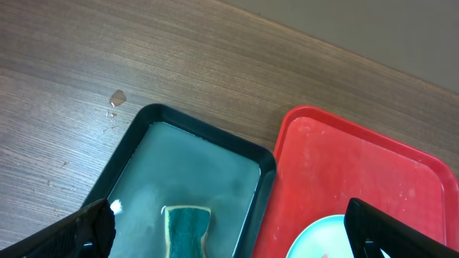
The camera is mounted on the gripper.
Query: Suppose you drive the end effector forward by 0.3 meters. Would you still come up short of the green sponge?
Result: no
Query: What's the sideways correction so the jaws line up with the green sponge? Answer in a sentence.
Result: The TCP must translate sideways to align with the green sponge, by 0.048 meters to the left.
